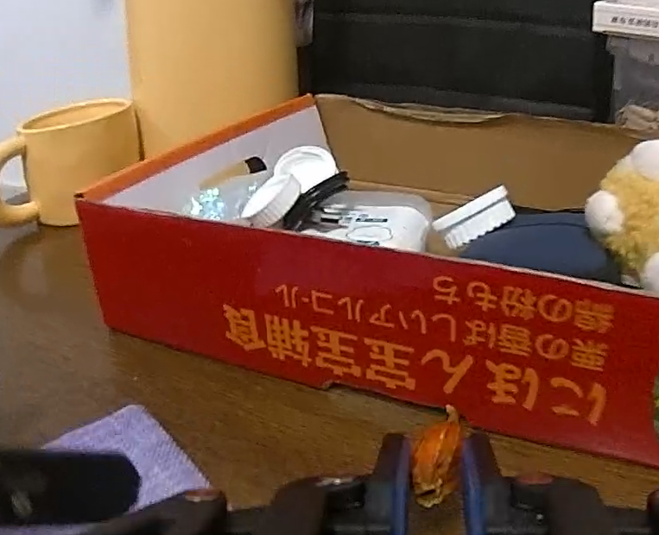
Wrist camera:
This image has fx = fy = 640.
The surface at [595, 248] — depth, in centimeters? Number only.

25

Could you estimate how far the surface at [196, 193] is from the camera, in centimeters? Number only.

35

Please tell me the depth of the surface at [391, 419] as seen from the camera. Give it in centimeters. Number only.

24

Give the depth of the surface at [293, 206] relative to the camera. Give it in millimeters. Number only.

294

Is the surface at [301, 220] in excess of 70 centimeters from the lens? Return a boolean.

False

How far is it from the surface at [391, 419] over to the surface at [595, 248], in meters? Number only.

0.11

